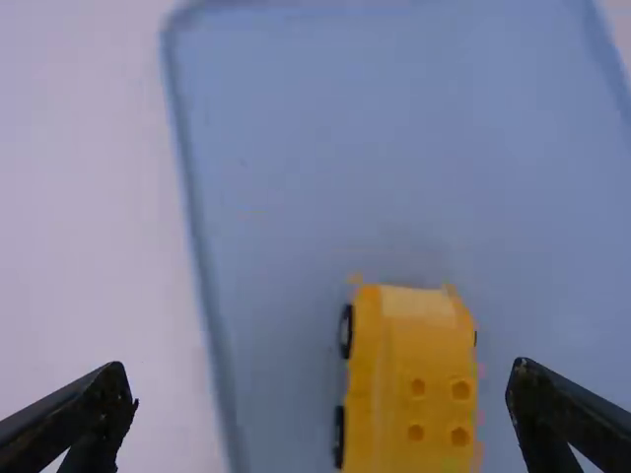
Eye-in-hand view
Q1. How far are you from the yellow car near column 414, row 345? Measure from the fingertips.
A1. 5.7 cm.

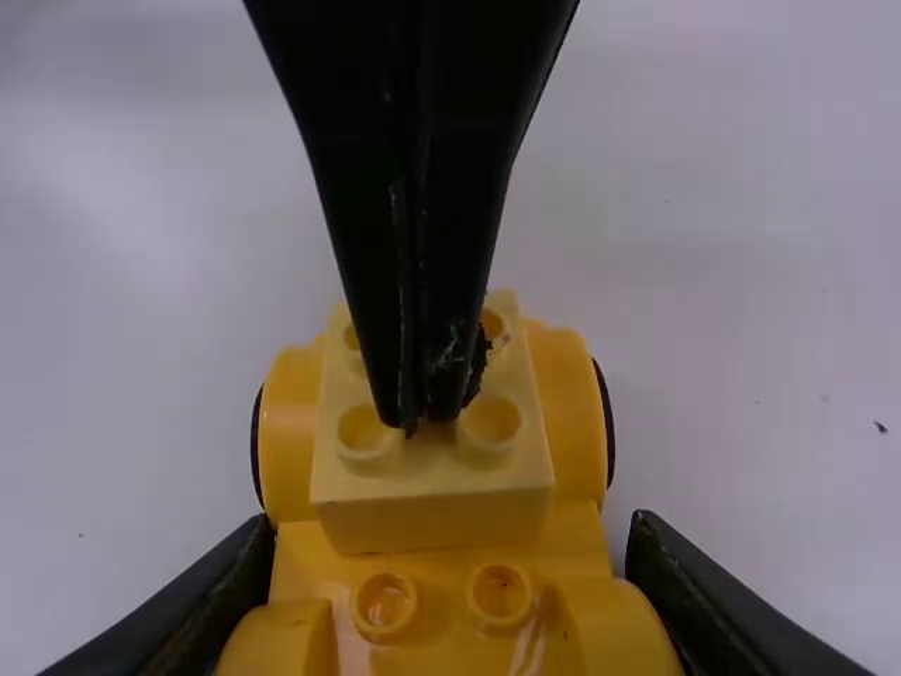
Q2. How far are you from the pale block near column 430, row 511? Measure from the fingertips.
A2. 2.3 cm.

